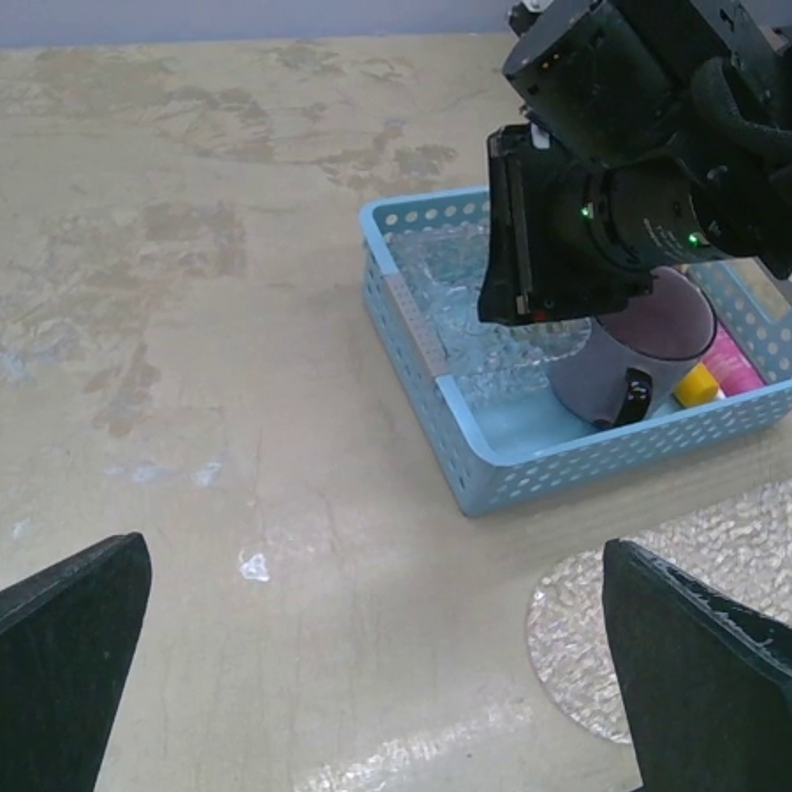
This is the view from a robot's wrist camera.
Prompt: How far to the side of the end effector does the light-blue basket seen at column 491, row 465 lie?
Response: 5.1 centimetres right

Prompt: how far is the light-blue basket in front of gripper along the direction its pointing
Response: approximately 17.9 centimetres

